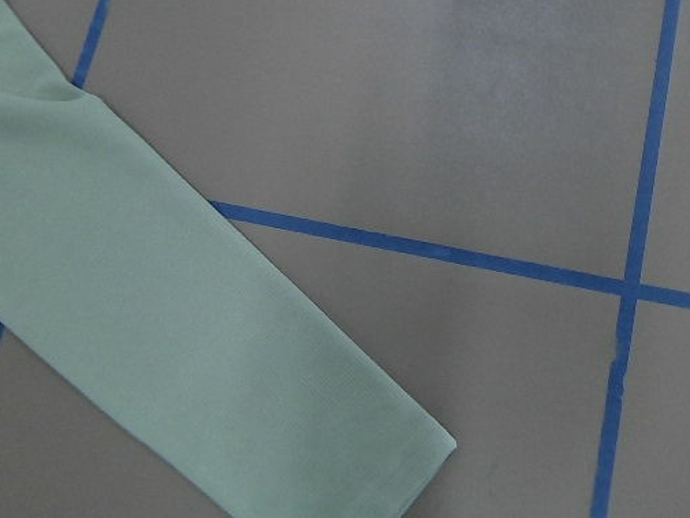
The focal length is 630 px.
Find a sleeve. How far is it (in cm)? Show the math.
Location: (94, 253)
Edge pixels: (45, 360), (207, 203)
Span in pixels = √((207 − 45)² + (360 − 203)²) = 226 px
True span ≈ 14.7 cm
Distance from the camera = focal length × true span ÷ span in pixels = 630 × 14.7 ÷ 226 = 41.0 cm
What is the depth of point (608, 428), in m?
0.382
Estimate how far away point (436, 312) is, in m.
0.403
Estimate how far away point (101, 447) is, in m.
0.401
